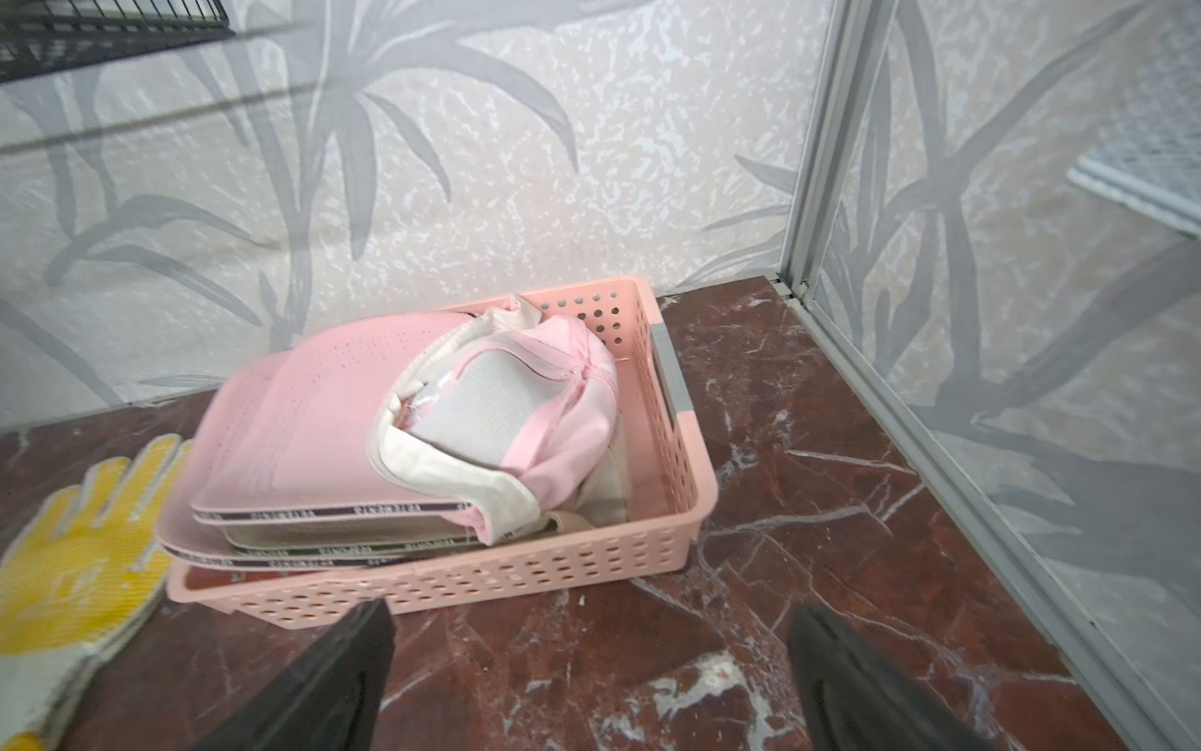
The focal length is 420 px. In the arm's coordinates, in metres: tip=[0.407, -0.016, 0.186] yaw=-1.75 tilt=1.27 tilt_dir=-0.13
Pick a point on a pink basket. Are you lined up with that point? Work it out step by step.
Pink basket: pixel (644, 546)
Going straight down, the gripper lands at: (638, 747)
Gap right in the picture ≈ 0.012 m
Gap up in the picture ≈ 0.077 m
Picture right, in the arm's axes = (cos(yaw), sin(yaw)) = (cos(-1.75), sin(-1.75)) = (-0.178, -0.984)
Picture up, in the arm's axes = (-sin(yaw), cos(yaw)) = (0.984, -0.178)
Move = gap right × picture right + gap up × picture up = 0.012 × (-0.178, -0.984) + 0.077 × (0.984, -0.178) = (0.074, -0.026) m
New position = tip + move = (0.407, -0.016) + (0.074, -0.026) = (0.481, -0.042) m
Distance to move = √(0.074² + (-0.026)²) = 0.078 m
Lined up (within 0.02 m)? 0.078 ≥ 0.02, so no
